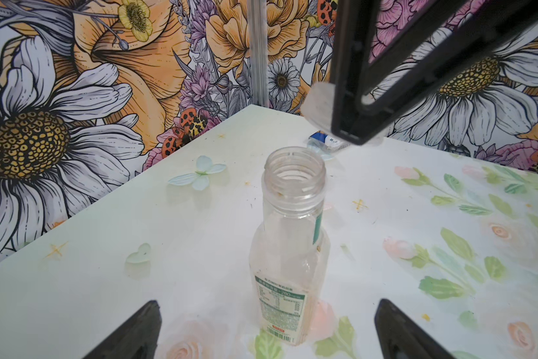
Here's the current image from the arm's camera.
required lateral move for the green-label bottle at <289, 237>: Right
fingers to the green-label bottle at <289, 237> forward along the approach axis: 52 mm
